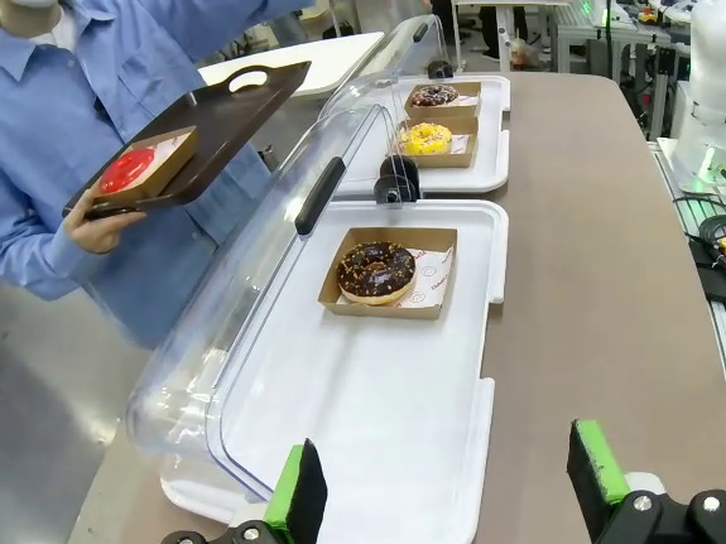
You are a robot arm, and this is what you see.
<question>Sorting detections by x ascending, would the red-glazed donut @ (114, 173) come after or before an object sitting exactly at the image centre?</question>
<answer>before</answer>
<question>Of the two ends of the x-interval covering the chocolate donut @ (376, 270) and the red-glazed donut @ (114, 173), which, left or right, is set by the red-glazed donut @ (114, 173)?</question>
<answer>left</answer>
